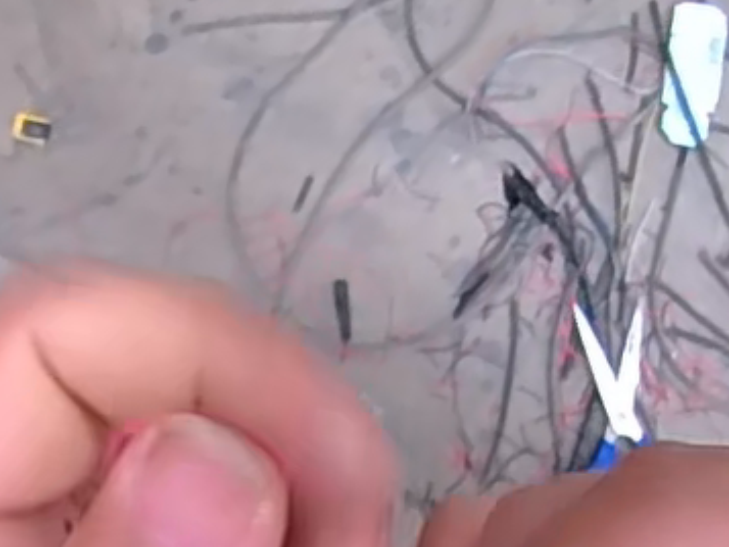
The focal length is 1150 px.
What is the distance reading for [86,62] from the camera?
2.407ft

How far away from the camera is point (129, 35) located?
2.420 ft

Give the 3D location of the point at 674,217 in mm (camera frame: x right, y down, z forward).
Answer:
(201, -36, 751)

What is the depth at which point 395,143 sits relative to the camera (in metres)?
0.746

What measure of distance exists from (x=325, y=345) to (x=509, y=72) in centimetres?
21.5

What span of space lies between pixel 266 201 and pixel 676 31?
0.287 meters

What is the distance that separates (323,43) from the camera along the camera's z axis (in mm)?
746

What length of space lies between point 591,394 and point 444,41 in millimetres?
245

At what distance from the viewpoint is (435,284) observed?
0.737 metres

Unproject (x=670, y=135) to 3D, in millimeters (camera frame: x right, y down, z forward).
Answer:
(197, -88, 750)

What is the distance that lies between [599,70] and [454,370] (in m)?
0.217

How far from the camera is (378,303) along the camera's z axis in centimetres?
73.4

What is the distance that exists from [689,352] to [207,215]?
0.323 m

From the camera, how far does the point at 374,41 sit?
748 millimetres

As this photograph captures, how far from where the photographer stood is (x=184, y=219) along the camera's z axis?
72.7cm

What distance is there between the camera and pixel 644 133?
75.0cm

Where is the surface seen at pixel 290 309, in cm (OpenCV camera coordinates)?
(-4.6, 2.3, 72.6)

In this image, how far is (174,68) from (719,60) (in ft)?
1.150
